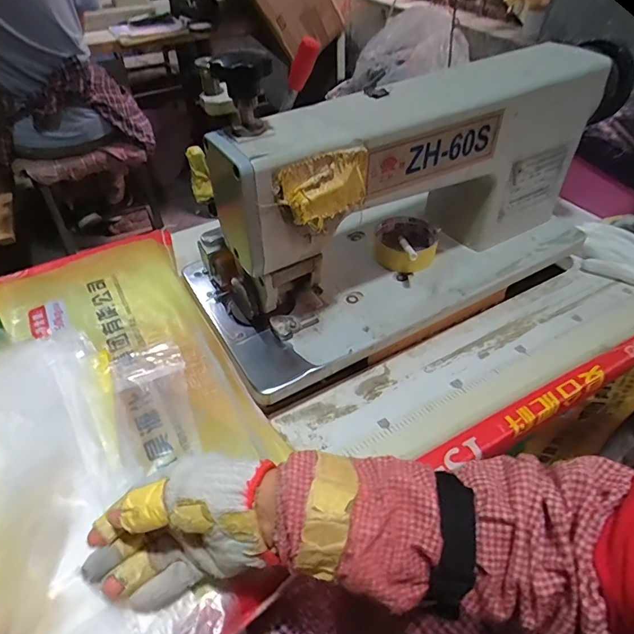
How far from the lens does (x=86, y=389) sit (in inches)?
17.26

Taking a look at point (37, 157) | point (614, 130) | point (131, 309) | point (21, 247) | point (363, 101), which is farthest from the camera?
point (21, 247)

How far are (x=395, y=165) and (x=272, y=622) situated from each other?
46.1 centimetres

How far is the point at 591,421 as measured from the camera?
2.543 feet

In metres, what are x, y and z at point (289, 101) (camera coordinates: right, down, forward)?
(-0.027, -0.204, 0.415)

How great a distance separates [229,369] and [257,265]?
0.126 m

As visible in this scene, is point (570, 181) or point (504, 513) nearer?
point (504, 513)

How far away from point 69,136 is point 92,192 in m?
0.336

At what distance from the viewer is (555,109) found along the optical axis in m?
0.569

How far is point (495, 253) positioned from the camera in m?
0.577

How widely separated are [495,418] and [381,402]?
0.381 feet

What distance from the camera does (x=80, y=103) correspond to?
128.3 centimetres

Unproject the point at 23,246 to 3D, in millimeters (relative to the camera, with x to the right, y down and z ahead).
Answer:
(-1205, -289, 1739)

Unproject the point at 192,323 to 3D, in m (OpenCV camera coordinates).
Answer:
(-0.149, 0.008, 0.516)

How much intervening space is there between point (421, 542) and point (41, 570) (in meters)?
0.269

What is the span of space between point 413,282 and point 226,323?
23.0cm

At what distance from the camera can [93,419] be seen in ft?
1.360

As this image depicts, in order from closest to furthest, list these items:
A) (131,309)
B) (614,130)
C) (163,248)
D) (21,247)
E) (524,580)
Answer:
(524,580) → (131,309) → (163,248) → (614,130) → (21,247)

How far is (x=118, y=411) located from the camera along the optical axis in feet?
1.408

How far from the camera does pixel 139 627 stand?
0.301 metres

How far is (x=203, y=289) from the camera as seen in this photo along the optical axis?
0.537 metres

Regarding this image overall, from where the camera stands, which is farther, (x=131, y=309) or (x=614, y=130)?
(x=614, y=130)

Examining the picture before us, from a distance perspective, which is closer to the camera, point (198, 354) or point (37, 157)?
point (198, 354)
